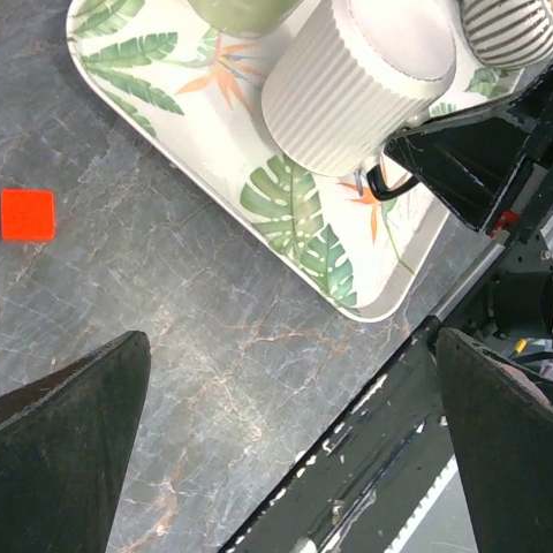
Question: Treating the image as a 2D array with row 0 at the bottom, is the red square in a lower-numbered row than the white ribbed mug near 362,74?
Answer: Yes

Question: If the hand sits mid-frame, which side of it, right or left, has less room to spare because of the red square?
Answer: Left

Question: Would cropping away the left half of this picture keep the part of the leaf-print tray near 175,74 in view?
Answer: No

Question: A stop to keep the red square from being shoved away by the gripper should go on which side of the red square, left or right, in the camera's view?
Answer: Left

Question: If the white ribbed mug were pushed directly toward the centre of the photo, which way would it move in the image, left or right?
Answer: Left

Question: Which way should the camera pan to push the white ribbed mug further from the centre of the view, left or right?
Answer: Left

